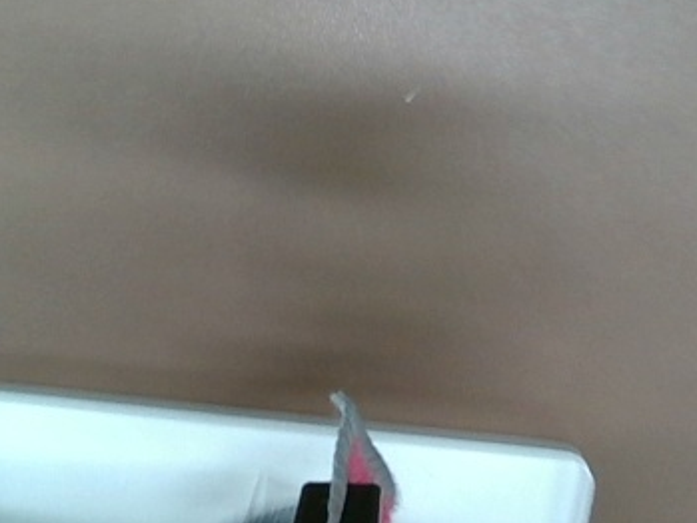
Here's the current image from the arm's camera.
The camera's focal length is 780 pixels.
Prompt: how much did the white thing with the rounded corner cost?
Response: i can't tell its price from a photo.

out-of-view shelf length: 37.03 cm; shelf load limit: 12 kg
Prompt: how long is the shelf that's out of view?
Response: 37.03 cm

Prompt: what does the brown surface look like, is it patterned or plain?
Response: it's mostly plain brown with some soft darker shadowy patches and a tiny pale mark.

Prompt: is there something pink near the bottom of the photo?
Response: yes, there's a bit of pink

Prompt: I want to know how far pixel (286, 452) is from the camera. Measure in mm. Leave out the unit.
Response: 281

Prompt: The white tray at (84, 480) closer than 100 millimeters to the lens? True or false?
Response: False

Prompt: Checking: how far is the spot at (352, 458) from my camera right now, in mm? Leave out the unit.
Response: 187

